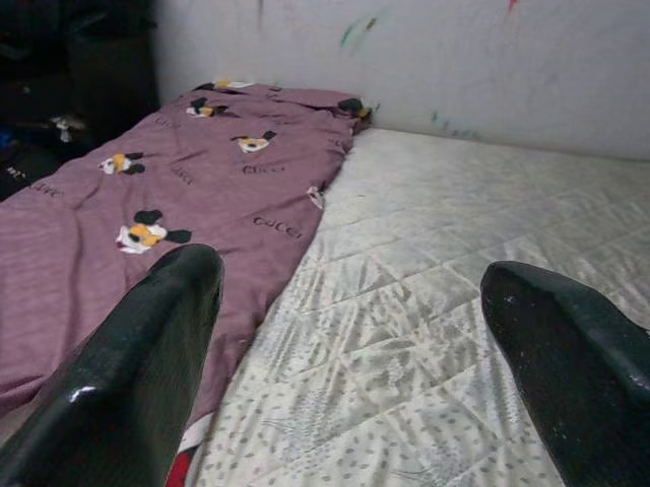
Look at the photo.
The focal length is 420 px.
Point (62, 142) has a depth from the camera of 1234 millimeters.
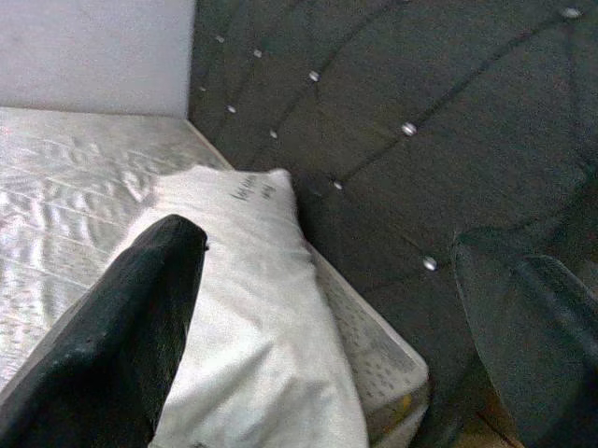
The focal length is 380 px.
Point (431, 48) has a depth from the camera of 586 millimeters.
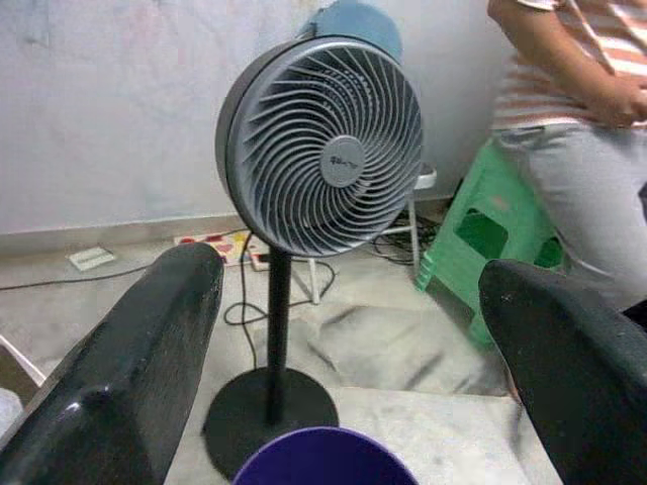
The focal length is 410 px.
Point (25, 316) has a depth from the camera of 1044 millimeters.
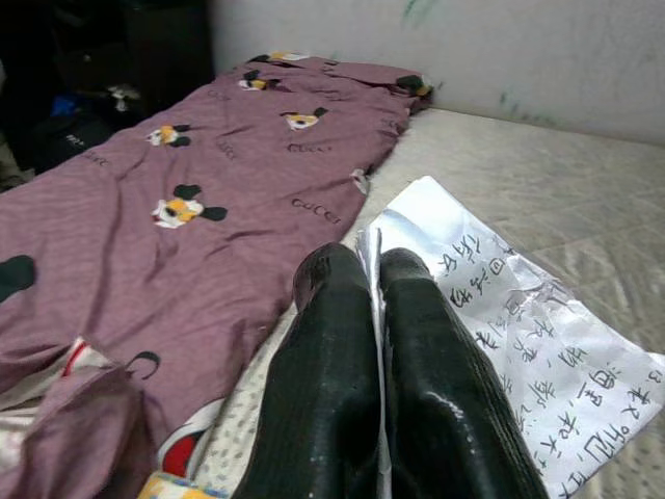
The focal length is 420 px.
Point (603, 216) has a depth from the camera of 830 millimeters.
